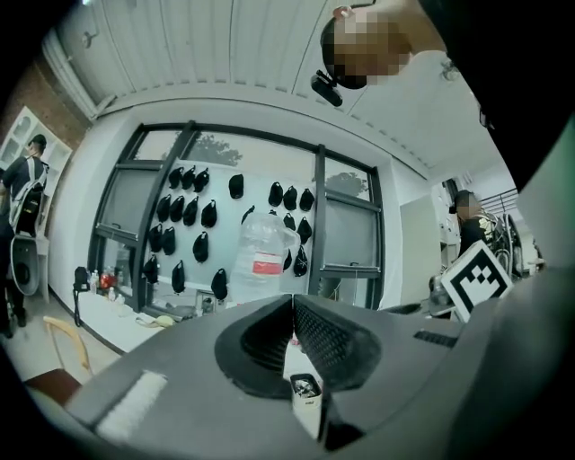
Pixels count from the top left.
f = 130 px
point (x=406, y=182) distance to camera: 1.5 metres
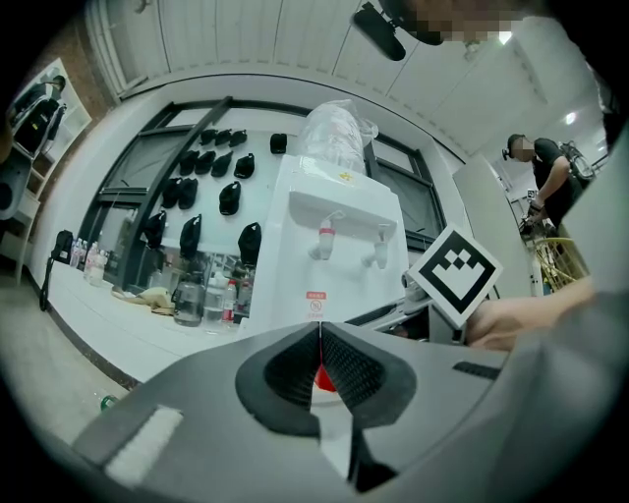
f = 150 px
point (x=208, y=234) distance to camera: 0.8 metres
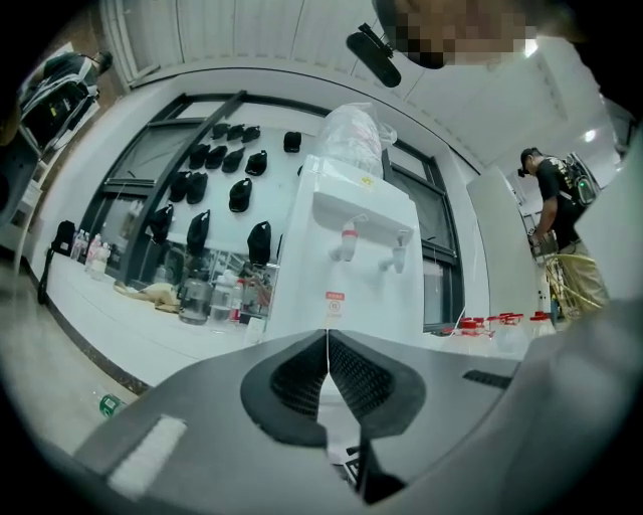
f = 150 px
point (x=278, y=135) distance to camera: 1.1 metres
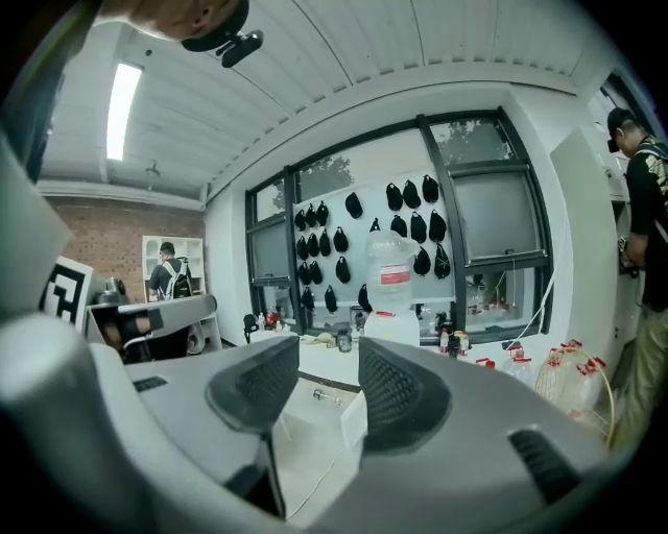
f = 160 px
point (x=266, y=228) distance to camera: 2.1 metres
